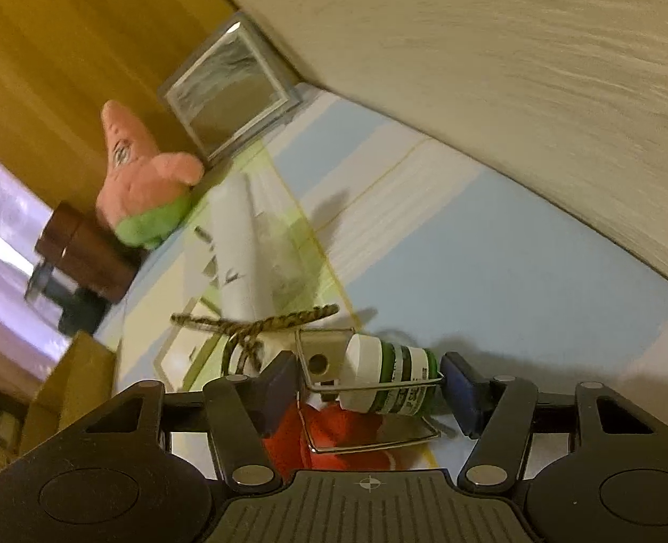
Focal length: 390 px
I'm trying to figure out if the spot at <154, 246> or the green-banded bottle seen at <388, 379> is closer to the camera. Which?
The green-banded bottle seen at <388, 379>

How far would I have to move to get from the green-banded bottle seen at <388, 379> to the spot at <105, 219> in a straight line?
646 mm

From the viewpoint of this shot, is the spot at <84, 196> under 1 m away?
Yes

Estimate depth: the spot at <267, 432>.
99 mm

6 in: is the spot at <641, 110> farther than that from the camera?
No

